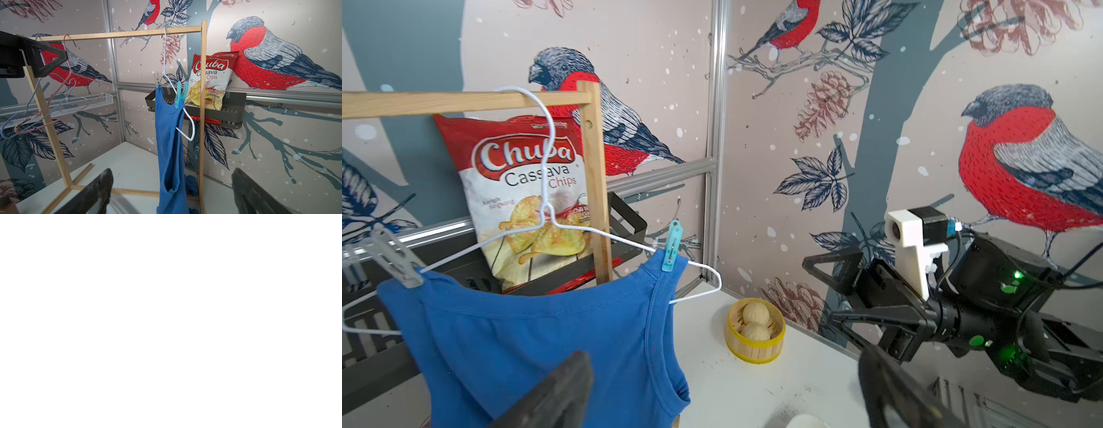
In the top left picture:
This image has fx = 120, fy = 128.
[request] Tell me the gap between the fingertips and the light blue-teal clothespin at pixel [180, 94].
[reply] ~0.17 m.
